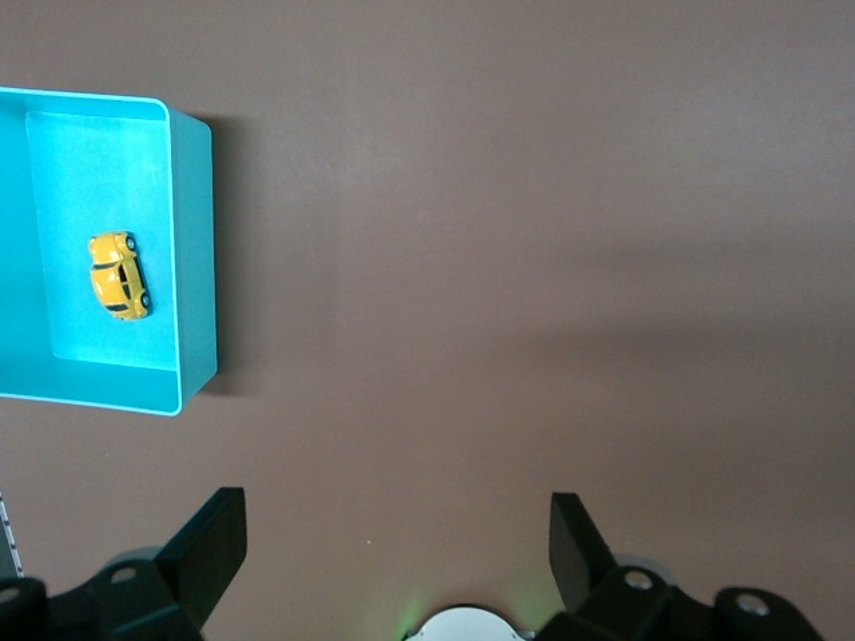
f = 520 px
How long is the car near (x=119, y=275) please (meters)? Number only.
0.101

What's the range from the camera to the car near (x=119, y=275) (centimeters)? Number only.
59.4

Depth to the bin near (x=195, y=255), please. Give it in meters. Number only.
0.561

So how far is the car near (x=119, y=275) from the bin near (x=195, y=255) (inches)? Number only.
4.4

